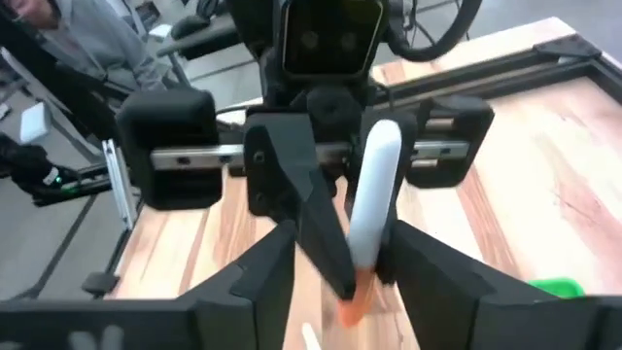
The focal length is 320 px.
Seen from the camera, the spot at pixel <224, 44> lies further off than the spot at pixel <560, 193> by about 0.539 metres.
The spot at pixel <220, 243> and the spot at pixel <417, 73> differ in depth, and the closer of them is the spot at pixel <220, 243>.
The distance from the camera to the spot at pixel <576, 161> is 0.365 metres.
The estimated distance from the spot at pixel <220, 243> to the spot at pixel <106, 150> is 0.265 metres.
Seen from the camera, the spot at pixel <598, 91> lies at a depth of 0.422 metres.
